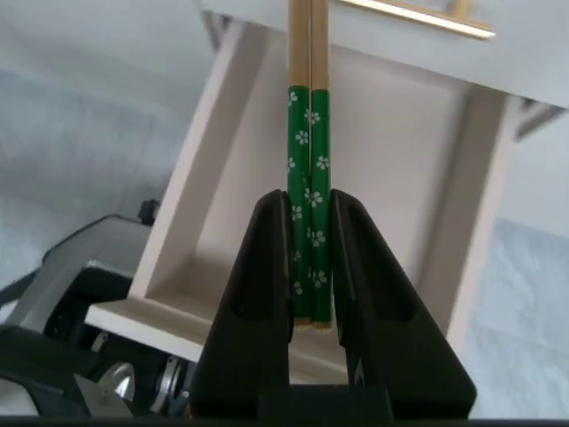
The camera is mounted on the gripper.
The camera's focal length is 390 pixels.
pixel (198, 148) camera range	0.46 metres
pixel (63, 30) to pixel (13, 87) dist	0.66 metres
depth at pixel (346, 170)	0.59 metres
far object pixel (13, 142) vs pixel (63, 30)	Pixel (13, 142)
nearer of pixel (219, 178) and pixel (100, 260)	Pixel (219, 178)
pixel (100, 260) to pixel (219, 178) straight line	0.33 metres
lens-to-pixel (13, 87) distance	1.03 metres
